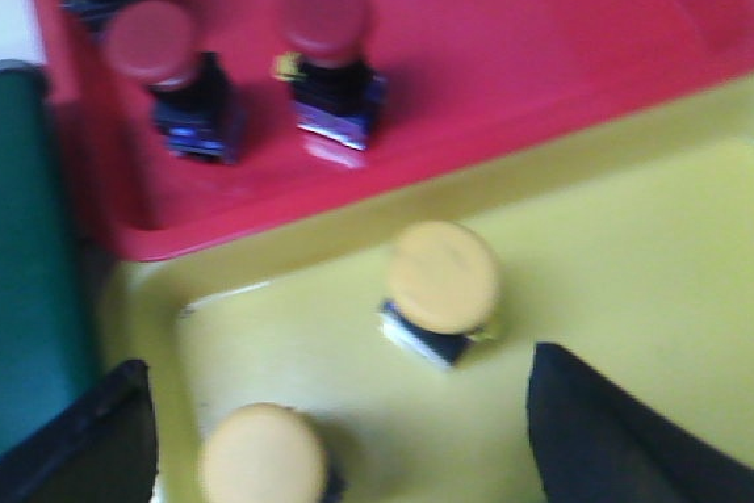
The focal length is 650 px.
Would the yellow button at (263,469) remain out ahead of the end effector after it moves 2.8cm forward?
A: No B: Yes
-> B
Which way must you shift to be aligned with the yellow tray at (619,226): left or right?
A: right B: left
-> A
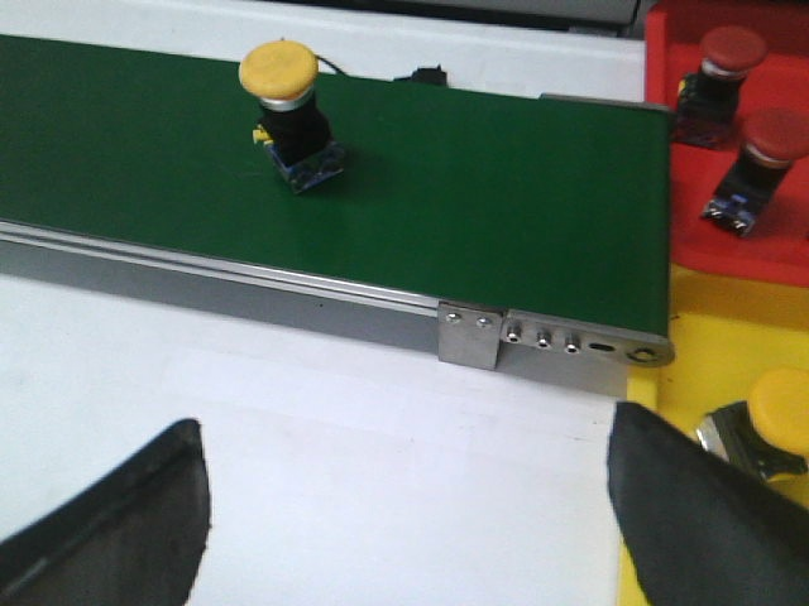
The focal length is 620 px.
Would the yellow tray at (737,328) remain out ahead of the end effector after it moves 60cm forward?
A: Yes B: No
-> B
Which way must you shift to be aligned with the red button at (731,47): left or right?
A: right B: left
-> A
